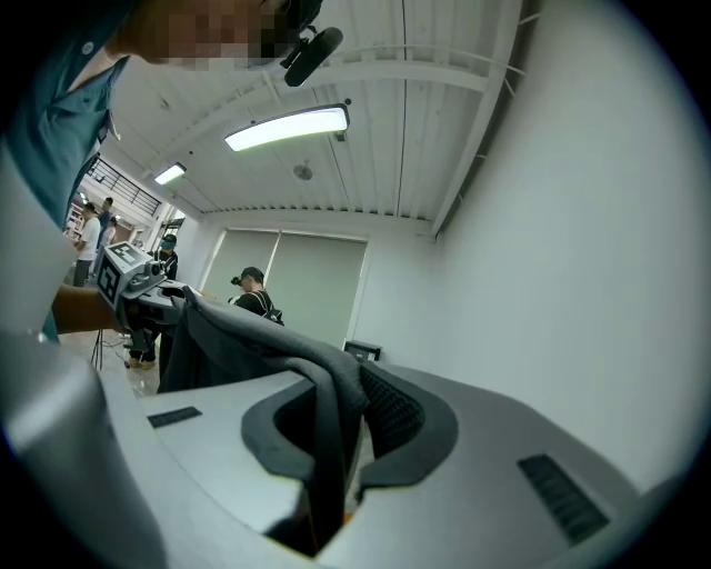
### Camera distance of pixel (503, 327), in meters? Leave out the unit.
0.707

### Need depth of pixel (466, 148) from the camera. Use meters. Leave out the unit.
0.966

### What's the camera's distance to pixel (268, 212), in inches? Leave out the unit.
114.0

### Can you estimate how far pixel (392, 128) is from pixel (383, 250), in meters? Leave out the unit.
1.561

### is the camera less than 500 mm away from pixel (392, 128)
No.

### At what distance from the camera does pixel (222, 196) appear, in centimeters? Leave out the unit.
252.7

